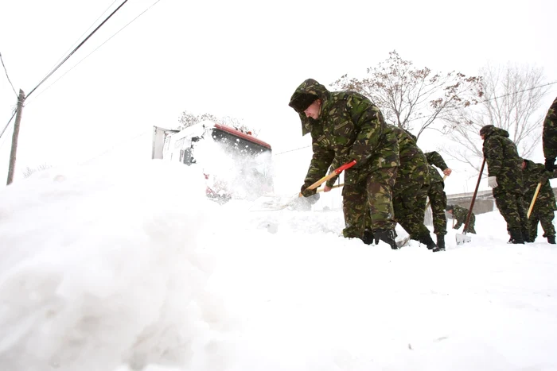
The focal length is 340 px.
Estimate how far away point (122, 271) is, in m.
1.24
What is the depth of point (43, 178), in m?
1.47
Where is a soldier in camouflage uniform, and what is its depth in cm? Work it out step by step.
Location: (348, 144)
Edge pixels: (311, 79), (392, 247)
Apparent span = √((392 - 311)² + (247 - 79)²) = 187 px
Real span ≈ 178.8 cm
Depth = focal length × real span / apparent span = 340 × 178.8 / 187 = 325.1 cm
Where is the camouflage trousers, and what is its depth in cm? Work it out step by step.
Location: (369, 203)
Edge pixels: (351, 237), (389, 168)
Apparent span = √((389 - 351)² + (237 - 168)²) = 79 px
Real span ≈ 74.4 cm
Depth = focal length × real span / apparent span = 340 × 74.4 / 79 = 320.2 cm
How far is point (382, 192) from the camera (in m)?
3.15
